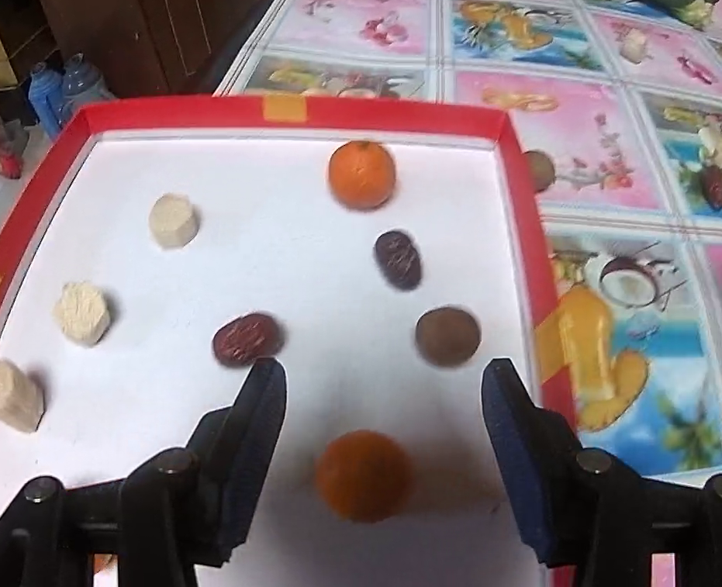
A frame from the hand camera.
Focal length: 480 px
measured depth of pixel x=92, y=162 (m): 0.26
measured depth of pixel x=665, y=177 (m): 0.25
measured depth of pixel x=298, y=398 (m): 0.18
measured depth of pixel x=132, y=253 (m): 0.22
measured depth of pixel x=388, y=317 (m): 0.20
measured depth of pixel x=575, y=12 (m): 0.38
